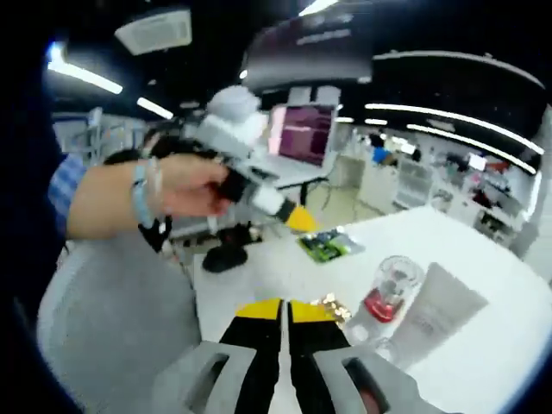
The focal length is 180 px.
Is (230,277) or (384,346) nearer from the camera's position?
(384,346)

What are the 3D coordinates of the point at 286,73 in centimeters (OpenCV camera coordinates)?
(-0.2, -51.7, 51.9)

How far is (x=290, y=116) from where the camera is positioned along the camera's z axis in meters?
0.66

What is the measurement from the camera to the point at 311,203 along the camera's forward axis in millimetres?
2883

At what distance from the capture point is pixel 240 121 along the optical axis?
6.60 inches

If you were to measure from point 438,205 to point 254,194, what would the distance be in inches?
88.14

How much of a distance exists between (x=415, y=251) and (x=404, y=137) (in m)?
4.50

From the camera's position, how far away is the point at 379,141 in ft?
11.70

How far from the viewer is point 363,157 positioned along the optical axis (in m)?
2.88

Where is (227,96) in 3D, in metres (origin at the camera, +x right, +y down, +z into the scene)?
(-0.061, -0.122, 0.150)

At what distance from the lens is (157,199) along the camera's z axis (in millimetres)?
146

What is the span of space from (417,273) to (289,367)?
0.641 ft

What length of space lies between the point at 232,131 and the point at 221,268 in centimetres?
27.9

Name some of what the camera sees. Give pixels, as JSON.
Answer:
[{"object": "tube", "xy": [440, 311]}]

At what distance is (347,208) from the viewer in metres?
2.78

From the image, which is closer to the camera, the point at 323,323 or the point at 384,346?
the point at 323,323

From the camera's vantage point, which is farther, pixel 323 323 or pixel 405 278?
pixel 405 278

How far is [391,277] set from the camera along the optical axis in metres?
0.13
